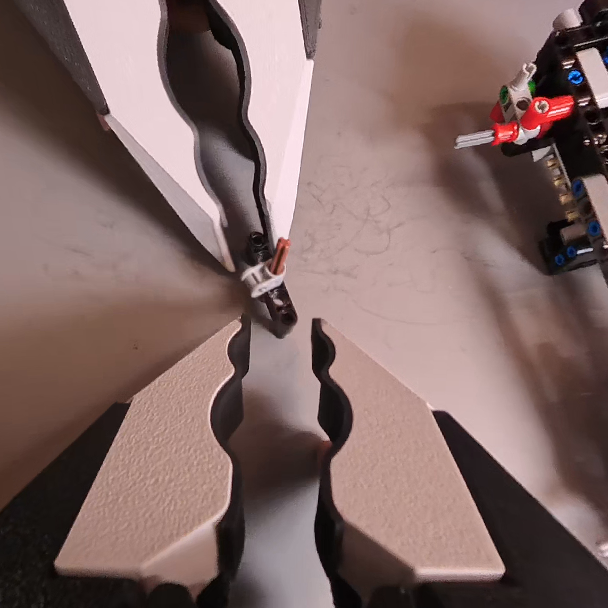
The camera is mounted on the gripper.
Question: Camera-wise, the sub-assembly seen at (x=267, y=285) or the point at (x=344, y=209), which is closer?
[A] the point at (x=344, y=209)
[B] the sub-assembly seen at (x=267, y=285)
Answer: [B]

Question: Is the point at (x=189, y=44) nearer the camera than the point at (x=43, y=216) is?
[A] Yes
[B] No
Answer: [B]

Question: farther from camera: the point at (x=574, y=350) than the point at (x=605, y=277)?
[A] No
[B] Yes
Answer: [B]

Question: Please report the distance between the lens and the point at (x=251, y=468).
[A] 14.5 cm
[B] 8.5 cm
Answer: [A]

